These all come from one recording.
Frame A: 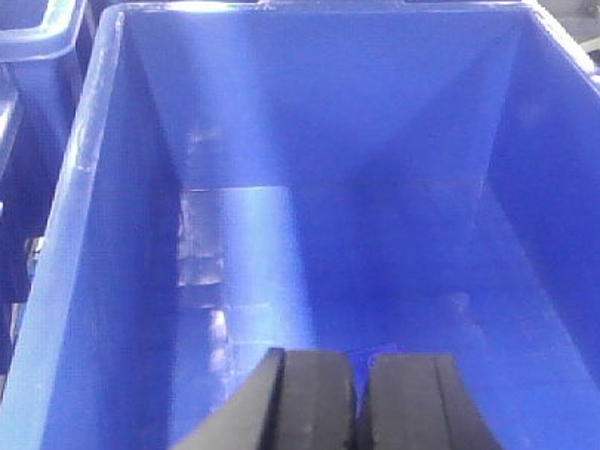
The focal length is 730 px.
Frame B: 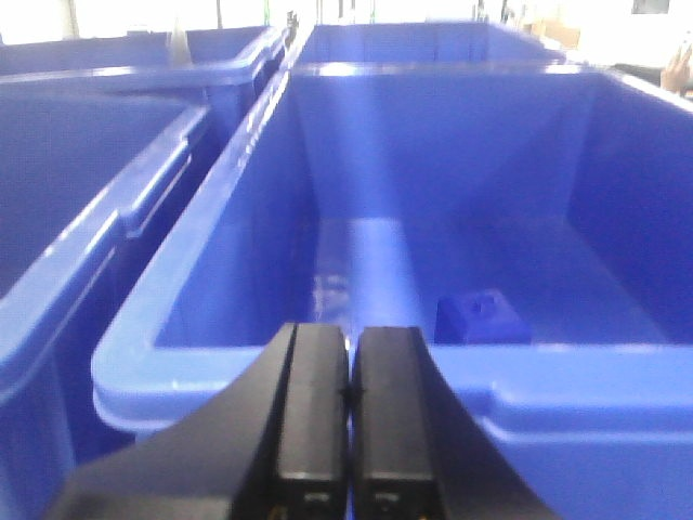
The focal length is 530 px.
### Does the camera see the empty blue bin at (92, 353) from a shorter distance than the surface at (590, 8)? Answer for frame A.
Yes.

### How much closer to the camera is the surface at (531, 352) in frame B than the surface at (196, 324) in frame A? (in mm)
370 mm.

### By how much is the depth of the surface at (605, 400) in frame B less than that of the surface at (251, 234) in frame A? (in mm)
469 mm.

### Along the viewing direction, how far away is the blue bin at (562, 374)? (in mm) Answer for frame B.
157 mm.

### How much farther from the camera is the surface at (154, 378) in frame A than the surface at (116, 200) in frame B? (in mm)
214 mm.

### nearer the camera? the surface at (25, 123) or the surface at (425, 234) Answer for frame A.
The surface at (25, 123).

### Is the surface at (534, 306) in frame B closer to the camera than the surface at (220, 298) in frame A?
Yes.

